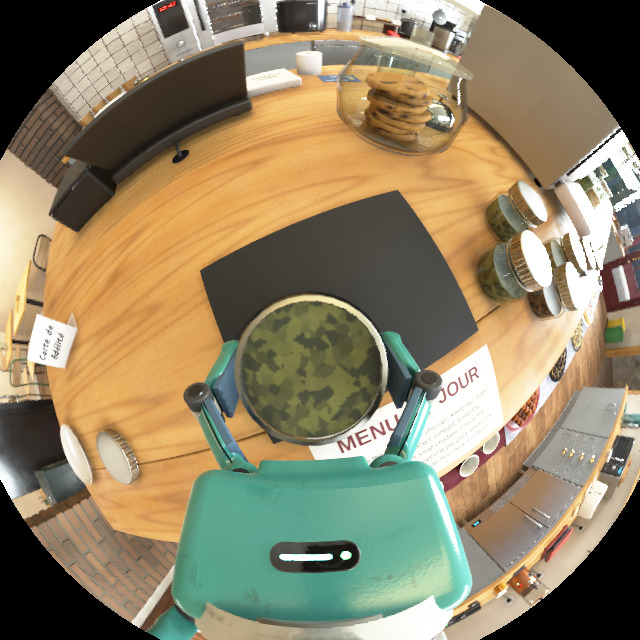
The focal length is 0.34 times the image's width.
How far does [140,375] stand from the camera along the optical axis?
16.5 centimetres

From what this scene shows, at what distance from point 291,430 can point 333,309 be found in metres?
0.075

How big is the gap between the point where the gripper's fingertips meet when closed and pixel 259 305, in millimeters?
69

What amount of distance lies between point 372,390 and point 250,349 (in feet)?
0.243

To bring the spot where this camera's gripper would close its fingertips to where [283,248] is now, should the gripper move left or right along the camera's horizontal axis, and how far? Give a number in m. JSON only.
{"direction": "left", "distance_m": 0.027}

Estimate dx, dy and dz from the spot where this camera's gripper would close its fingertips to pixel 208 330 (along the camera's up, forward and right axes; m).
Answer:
(0.013, 0.039, -0.093)

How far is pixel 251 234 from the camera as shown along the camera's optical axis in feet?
0.612

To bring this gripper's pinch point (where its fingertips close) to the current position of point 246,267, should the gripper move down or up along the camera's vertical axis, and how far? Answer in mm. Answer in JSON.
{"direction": "up", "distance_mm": 69}

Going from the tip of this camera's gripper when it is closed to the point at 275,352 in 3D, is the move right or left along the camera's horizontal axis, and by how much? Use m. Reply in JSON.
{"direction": "left", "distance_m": 0.020}

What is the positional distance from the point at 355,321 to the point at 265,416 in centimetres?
7.6

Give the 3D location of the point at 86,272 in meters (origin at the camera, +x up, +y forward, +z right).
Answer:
(0.072, 0.180, -0.353)

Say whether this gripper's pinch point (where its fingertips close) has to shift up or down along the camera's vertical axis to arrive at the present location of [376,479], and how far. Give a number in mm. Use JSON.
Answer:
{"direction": "down", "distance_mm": 18}

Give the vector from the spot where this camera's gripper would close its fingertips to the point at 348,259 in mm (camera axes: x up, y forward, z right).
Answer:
(75, 46, 30)

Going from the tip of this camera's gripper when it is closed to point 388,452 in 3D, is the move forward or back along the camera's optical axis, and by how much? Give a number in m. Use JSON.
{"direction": "back", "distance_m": 0.066}

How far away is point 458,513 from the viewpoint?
3.626 ft

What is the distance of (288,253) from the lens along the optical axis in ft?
0.590

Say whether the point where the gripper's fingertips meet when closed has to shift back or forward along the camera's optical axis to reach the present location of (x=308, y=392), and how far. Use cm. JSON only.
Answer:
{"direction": "back", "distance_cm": 1.8}

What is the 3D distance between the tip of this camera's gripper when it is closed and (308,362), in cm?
1.6

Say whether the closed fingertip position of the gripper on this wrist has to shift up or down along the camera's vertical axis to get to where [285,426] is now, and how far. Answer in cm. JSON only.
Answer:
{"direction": "down", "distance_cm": 3.9}

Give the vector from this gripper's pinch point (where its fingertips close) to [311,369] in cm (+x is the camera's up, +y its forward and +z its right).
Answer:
(-0.5, -1.6, 0.1)
